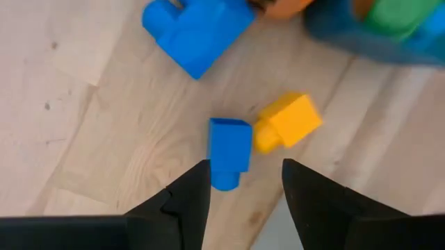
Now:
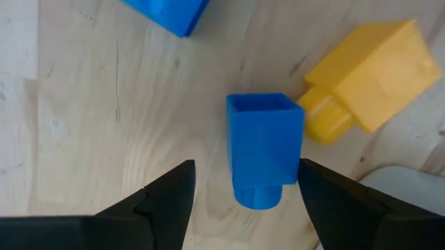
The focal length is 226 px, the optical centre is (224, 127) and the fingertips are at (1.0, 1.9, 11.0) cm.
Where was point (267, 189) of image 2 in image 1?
[229, 174]
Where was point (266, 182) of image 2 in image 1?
[230, 169]
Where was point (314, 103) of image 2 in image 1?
[260, 127]
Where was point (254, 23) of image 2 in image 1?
[233, 79]
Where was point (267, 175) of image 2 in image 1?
[231, 164]
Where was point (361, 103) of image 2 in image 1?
[283, 131]
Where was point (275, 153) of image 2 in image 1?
[235, 149]
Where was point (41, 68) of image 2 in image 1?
[101, 80]
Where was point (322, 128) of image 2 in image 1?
[263, 142]
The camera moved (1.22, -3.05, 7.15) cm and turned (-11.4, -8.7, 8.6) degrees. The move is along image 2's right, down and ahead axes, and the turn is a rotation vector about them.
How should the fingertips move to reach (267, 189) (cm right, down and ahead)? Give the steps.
In image 1: (229, 174)
Lens distortion: small
Without the rotation = (229, 174) rotated by (11.4, 8.7, -8.6) degrees = (267, 125)
Shift in y = 125 − 189 = -64 px
Pixels from centre = 125 − 127 = -2 px
Depth = (focal length × move down − pixels from centre × move ahead) ÷ shift = (226 × (-3.05) − (-2) × 7.15) ÷ (-64) = (-689.3 − (-14.3)) ÷ (-64) = -675 ÷ (-64) = 10.5 cm
Right of the camera = (x − centre x) × depth ÷ focal length = (267 − 224) × 10.5 ÷ 226 = 2.0 cm
Down from the camera = (y − centre y) × depth ÷ focal length = (189 − 127) × 10.5 ÷ 226 = 2.9 cm
From the fingertips = (right, down, depth) − fingertips = (2.0, 2.9, 10.5) − (1.0, 1.9, 11.0) = (1.0, 1.0, -0.5) cm
Between the fingers? yes
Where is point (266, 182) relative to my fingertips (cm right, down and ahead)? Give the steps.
In image 1: (230, 169)
Lens distortion: small
Without the rotation = (230, 169) rotated by (11.4, 8.7, -8.6) degrees = (267, 120)
Shift in y = 120 − 182 = -62 px
Pixels from centre = 120 − 127 = -7 px
Depth = (focal length × move down − pixels from centre × move ahead) ÷ shift = (226 × (-3.05) − (-7) × 7.15) ÷ (-62) = (-689.3 − (-50.05)) ÷ (-62) = -639.25 ÷ (-62) = 10.3 cm
Right of the camera = (x − centre x) × depth ÷ focal length = (266 − 224) × 10.3 ÷ 226 = 1.9 cm
Down from the camera = (y − centre y) × depth ÷ focal length = (182 − 127) × 10.3 ÷ 226 = 2.5 cm
From the fingertips = (right, down, depth) − fingertips = (1.9, 2.5, 10.3) − (1.0, 1.9, 11.0) = (0.9, 0.6, -0.7) cm
Between the fingers? yes
